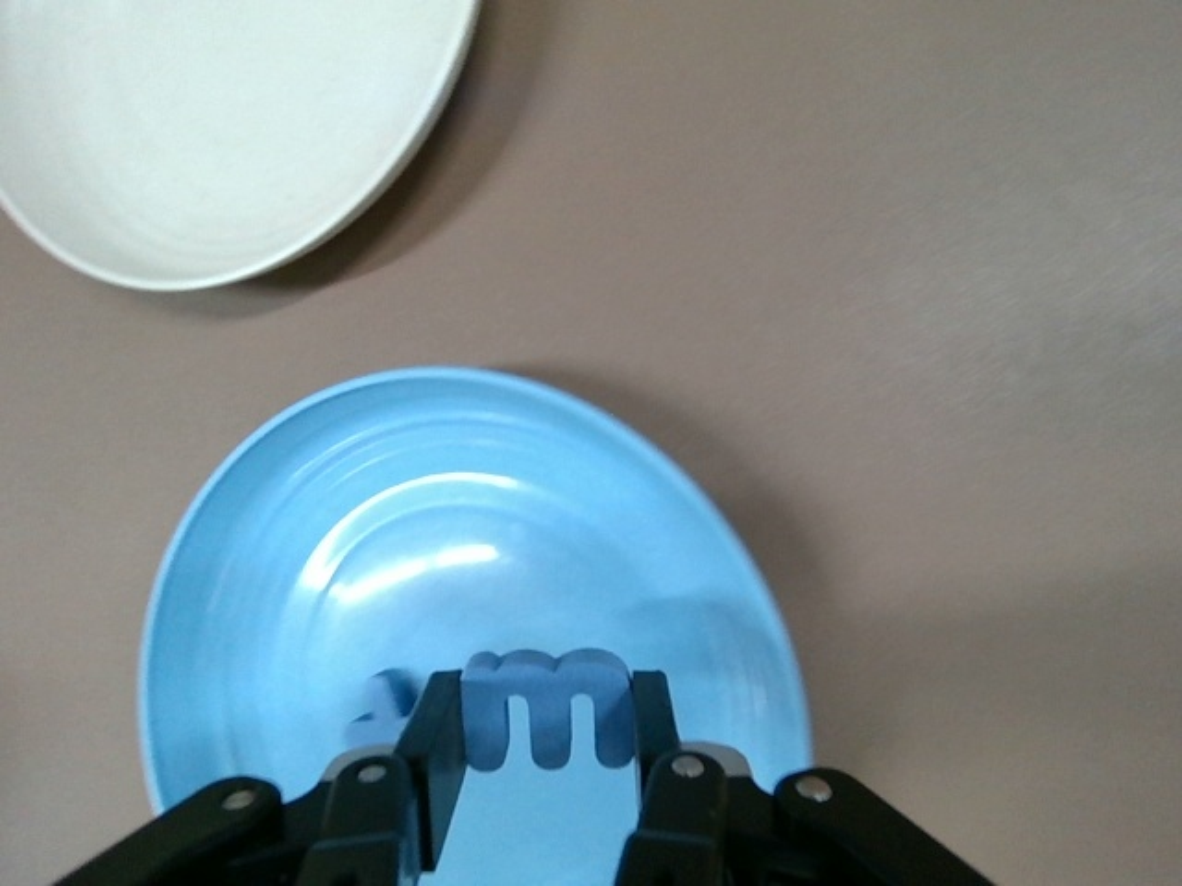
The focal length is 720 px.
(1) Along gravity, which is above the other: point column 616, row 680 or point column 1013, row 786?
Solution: Point column 616, row 680
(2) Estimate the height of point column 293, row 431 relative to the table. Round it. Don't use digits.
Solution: Two centimetres
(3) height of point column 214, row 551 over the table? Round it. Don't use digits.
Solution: Two centimetres
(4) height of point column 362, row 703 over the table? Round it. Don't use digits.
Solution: Zero centimetres
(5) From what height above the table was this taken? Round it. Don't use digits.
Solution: Twenty centimetres
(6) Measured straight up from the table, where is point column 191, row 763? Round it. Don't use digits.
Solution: Two centimetres
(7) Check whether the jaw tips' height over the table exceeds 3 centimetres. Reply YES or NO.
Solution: YES
